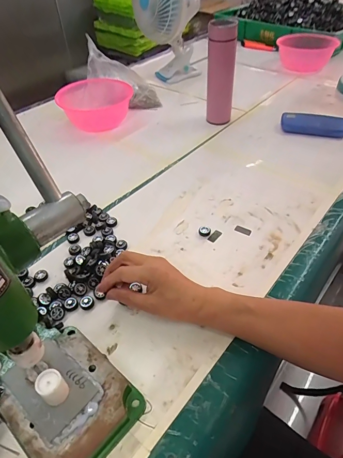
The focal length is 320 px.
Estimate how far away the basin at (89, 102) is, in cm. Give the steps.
Edge pixels: (54, 96), (132, 96)
Real span ≈ 21.6 cm
Apparent span = 132 − 54 = 78 px
Distance = focal length × real span ÷ apparent span = 320 × 21.6 ÷ 78 = 88.6 cm
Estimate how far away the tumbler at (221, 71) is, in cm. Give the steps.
Edge pixels: (223, 18), (220, 124)
Real span ≈ 25.5 cm
Apparent span = √((223 − 220)² + (124 − 18)²) = 106 px
Distance = focal length × real span ÷ apparent span = 320 × 25.5 ÷ 106 = 77.0 cm
